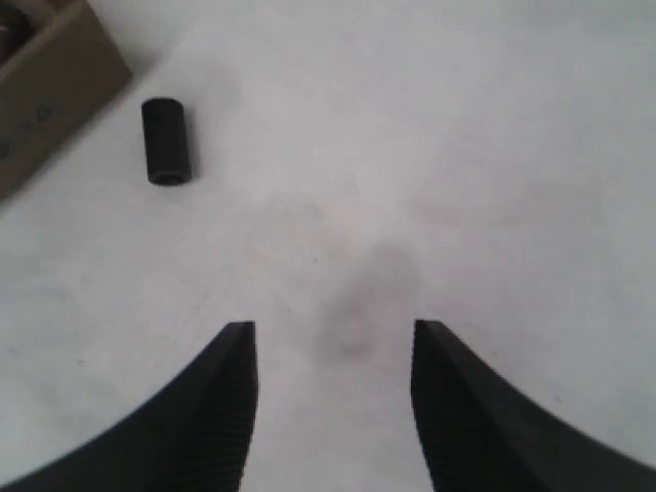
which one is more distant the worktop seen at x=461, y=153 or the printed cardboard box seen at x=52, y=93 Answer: the worktop
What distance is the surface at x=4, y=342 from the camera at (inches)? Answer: 8.5 in
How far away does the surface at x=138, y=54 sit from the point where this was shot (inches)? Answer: 9.7 in
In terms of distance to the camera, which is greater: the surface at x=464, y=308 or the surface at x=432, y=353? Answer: the surface at x=464, y=308
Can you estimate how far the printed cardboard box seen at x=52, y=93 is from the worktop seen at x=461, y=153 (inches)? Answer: 7.0 in
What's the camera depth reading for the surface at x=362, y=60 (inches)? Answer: 10.0 in
